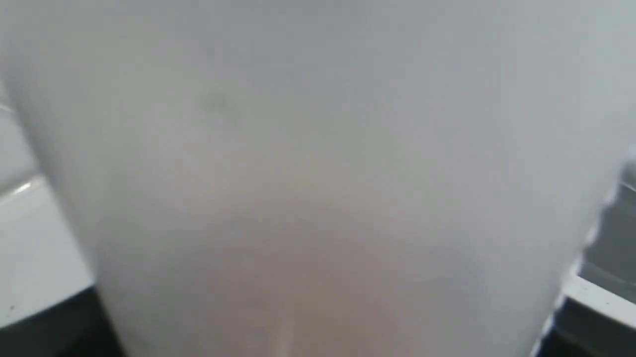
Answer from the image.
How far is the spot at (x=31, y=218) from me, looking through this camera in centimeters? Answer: 28.8 cm
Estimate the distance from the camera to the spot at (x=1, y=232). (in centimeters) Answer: 27.2 cm
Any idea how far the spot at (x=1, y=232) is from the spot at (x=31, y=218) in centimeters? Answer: 1.9 cm
